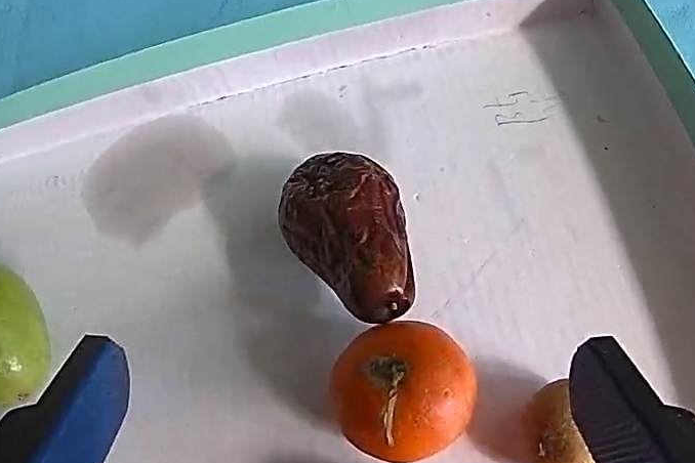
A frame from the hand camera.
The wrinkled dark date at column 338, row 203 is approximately three centimetres in width.
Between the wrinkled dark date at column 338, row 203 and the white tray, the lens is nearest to the wrinkled dark date.
